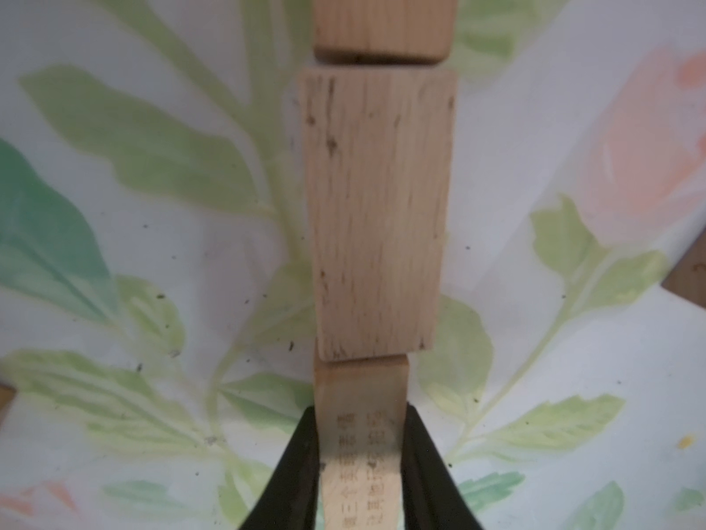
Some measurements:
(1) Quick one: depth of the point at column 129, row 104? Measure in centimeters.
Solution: 6.3 cm from the camera.
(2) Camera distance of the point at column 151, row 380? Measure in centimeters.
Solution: Somewhere near 8.9 cm.
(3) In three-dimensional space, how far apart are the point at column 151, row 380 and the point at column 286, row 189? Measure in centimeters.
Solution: Roughly 6.7 cm.
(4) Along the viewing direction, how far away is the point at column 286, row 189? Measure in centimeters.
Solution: Somewhere near 7.2 cm.
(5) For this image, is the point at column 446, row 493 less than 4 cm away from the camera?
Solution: no
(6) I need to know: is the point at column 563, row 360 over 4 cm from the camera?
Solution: yes
